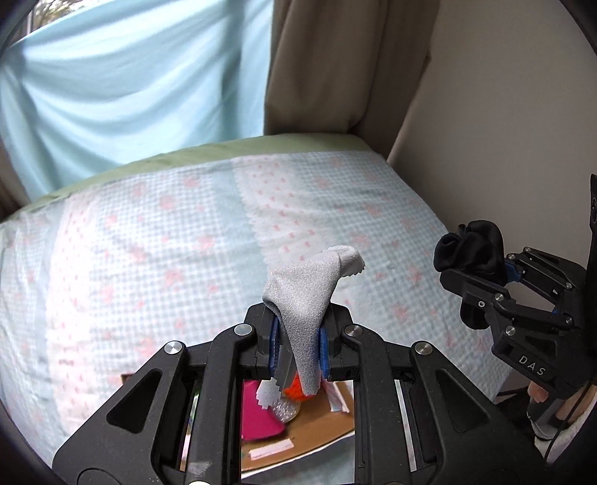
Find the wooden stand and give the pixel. No wooden stand in view
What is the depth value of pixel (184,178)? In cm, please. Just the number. 57.6
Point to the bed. (149,242)
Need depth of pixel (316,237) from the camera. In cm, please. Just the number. 53.3
